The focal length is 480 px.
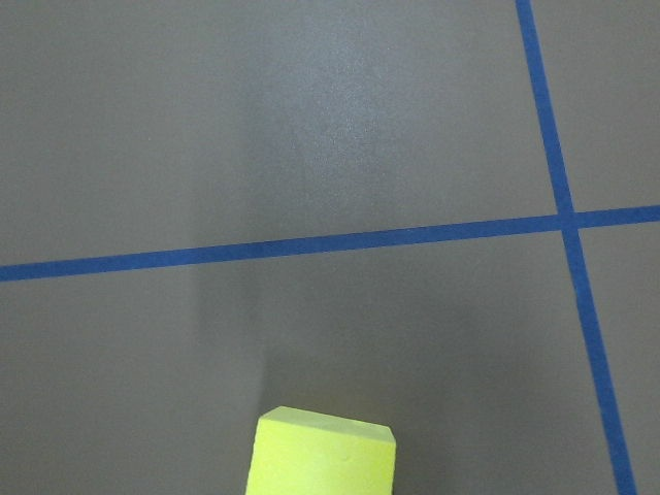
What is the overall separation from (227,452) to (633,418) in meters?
0.23

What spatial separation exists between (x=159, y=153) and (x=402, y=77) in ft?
0.55

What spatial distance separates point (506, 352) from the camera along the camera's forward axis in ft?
0.89

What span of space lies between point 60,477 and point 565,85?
38.6cm

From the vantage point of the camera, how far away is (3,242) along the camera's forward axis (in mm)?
301

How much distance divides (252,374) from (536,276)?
0.576ft

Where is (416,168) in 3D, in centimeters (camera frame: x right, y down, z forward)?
(5.4, -4.8, 29.9)

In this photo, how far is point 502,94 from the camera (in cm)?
30.7

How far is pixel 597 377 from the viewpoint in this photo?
0.27 m

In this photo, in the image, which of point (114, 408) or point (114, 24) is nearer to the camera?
point (114, 408)

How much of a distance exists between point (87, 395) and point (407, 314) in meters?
0.19

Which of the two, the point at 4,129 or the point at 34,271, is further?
the point at 4,129

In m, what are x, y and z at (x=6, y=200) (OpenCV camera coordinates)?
(-0.210, -0.029, 0.308)

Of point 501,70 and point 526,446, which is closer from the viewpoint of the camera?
point 526,446

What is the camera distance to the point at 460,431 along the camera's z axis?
0.859 ft

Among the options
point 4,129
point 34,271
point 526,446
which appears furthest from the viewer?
point 4,129

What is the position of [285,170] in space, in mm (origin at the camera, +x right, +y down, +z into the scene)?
(-29, -48, 303)

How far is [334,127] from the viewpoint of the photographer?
308mm

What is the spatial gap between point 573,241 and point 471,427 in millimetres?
124

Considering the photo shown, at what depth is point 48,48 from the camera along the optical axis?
33.3cm

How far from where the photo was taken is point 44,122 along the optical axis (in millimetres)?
320

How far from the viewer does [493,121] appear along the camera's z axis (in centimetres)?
30.3

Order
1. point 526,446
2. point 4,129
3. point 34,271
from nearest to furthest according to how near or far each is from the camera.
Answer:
point 526,446, point 34,271, point 4,129
